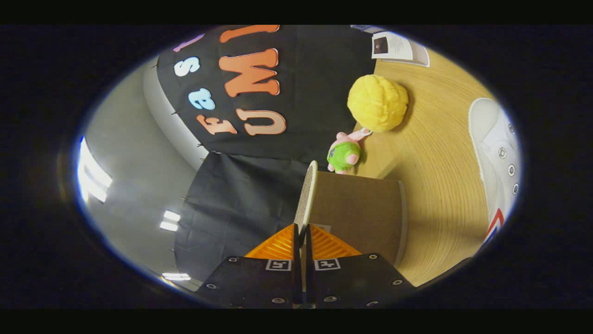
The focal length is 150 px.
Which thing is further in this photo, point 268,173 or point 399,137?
point 268,173

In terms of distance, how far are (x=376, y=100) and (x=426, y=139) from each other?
114 millimetres

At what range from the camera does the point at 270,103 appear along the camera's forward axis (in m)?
0.73

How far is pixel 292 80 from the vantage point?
1.911 feet

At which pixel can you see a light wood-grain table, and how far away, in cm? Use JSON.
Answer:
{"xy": [431, 185], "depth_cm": 14.1}

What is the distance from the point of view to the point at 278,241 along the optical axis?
0.10 metres

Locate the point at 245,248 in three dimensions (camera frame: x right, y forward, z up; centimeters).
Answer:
(-37.5, 84.6, -57.5)

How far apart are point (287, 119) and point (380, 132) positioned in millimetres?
608

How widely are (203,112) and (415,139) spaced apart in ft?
3.71

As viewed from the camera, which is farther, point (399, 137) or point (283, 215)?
point (283, 215)

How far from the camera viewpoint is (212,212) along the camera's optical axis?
946mm

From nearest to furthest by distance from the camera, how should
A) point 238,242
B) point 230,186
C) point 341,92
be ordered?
point 341,92 → point 238,242 → point 230,186

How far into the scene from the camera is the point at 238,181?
3.652 feet

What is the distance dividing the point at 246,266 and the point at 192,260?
1.26 m

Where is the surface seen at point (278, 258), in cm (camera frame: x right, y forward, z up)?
(-1.5, 8.3, -6.3)

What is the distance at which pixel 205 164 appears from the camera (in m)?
1.15

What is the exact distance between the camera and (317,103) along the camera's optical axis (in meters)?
0.69

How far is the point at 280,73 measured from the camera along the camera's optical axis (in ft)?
1.82
